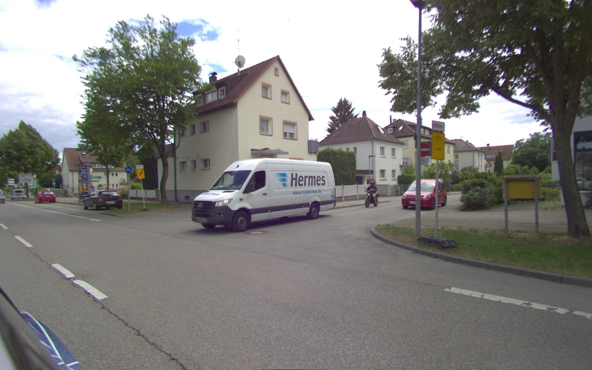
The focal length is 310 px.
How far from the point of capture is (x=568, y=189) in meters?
7.17

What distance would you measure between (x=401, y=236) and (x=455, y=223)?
165 inches

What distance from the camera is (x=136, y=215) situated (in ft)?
57.3

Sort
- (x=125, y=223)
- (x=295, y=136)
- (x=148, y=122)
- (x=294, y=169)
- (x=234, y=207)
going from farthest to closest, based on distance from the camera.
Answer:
(x=295, y=136)
(x=148, y=122)
(x=125, y=223)
(x=294, y=169)
(x=234, y=207)

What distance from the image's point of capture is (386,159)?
3847 centimetres

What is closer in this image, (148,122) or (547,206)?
(547,206)

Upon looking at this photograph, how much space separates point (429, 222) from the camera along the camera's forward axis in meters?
11.4

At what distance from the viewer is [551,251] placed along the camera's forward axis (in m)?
5.87

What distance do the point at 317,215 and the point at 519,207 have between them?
9.95 meters

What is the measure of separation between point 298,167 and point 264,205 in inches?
105

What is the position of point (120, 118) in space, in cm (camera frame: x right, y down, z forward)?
(-933, -348, 1676)

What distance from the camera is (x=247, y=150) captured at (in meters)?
21.8

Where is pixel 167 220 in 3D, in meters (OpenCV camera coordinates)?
(-5.91, 1.70, 14.73)

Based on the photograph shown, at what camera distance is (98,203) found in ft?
72.1

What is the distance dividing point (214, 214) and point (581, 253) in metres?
9.00

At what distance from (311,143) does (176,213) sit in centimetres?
1333

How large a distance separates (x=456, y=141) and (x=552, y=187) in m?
57.9

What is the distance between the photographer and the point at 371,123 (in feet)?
133

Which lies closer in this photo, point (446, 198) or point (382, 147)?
point (446, 198)

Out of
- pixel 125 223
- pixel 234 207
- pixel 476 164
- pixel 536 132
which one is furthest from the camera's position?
pixel 476 164

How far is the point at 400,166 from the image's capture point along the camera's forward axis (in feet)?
136

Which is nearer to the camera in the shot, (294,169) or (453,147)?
(294,169)

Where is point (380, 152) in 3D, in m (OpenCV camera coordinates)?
(10.68, -3.73, 37.07)
